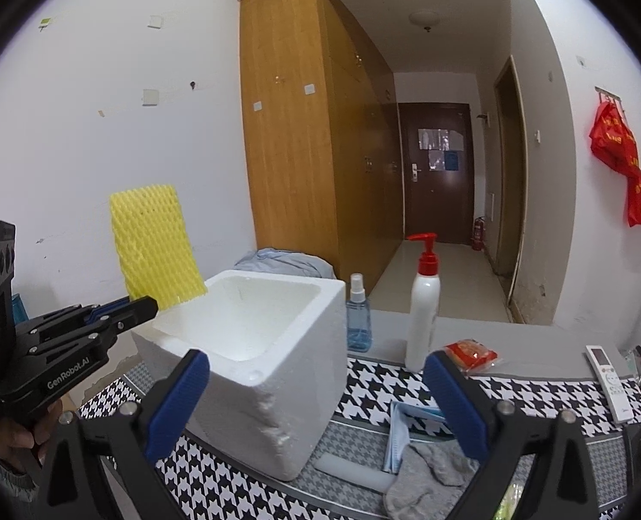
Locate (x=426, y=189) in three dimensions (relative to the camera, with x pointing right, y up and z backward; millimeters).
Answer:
(1489, 1014, -3419)

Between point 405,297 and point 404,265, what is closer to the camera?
point 405,297

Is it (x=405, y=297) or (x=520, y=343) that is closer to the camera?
(x=520, y=343)

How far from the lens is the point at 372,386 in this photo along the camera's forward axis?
12.99 inches

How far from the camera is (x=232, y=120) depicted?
4.564ft

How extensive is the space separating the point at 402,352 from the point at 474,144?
3.627 meters

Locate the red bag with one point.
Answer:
(619, 156)

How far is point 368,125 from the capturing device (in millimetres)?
1899

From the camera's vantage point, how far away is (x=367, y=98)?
1.885 m

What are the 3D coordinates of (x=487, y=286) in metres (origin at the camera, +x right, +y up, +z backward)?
(1.595, -0.233, -2.135)

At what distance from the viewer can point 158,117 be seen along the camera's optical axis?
3.095 feet

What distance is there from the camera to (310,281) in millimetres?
295

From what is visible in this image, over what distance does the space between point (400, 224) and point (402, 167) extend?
2.718 ft

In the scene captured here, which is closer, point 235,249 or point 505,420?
point 505,420

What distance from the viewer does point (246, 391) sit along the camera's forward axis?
14.8 cm

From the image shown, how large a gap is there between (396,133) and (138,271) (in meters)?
3.580

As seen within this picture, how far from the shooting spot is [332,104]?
50.44 inches

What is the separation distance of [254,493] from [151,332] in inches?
7.64
